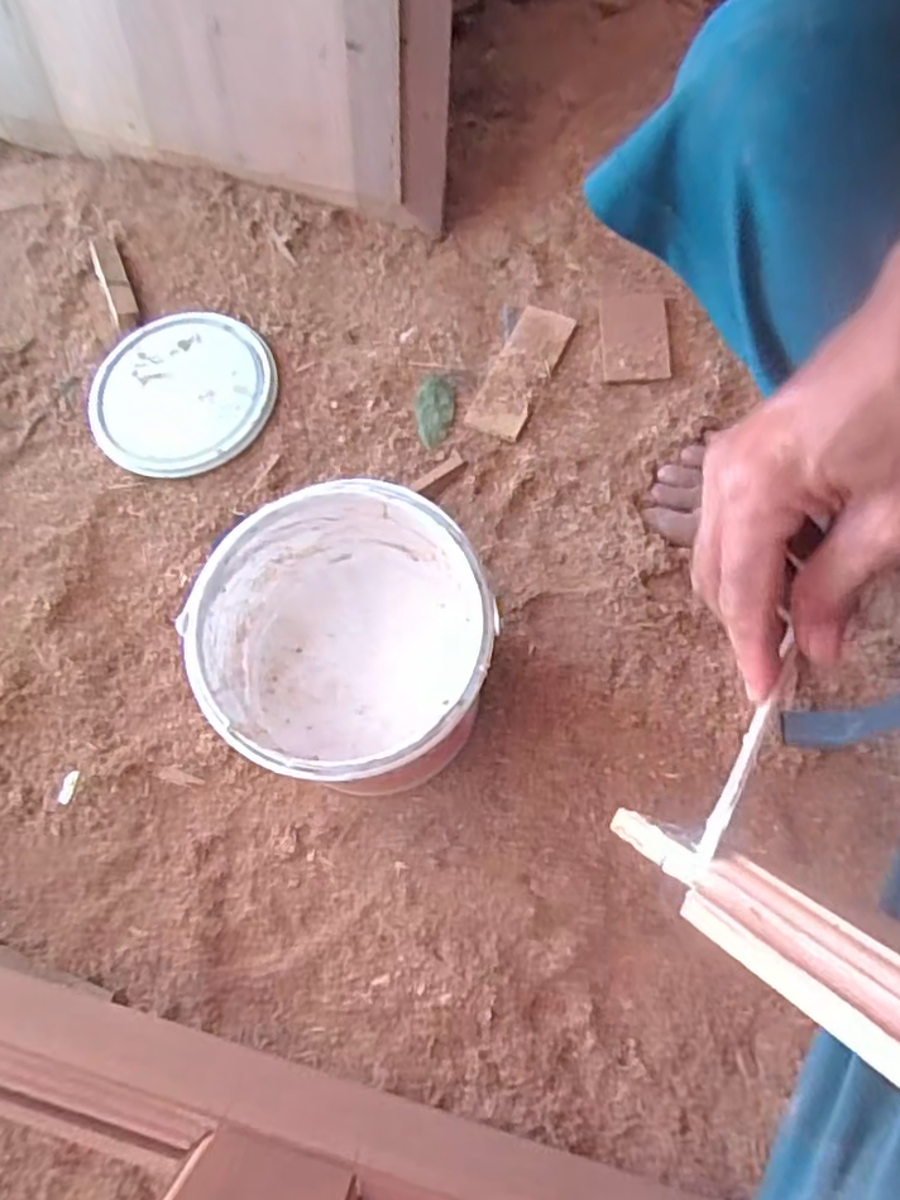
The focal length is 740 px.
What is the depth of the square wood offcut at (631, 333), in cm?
68.8
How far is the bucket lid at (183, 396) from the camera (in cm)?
70.5
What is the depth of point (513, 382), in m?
0.68
